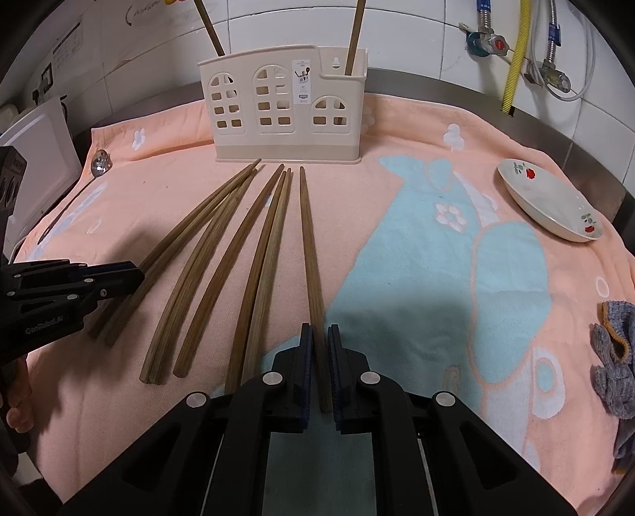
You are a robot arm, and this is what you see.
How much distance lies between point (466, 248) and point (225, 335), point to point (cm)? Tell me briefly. I get 18.7 cm.
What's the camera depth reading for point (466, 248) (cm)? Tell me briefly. I'd say 17.4 cm.
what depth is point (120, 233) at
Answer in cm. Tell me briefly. Around 19.6 cm.
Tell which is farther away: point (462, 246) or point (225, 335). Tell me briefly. Point (462, 246) is the more distant one.
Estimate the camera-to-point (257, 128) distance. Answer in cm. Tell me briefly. Roughly 25.2 cm from the viewpoint.
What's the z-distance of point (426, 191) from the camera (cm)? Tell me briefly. 23.5 cm or so.
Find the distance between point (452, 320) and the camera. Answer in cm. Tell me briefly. The depth is 13.0 cm.
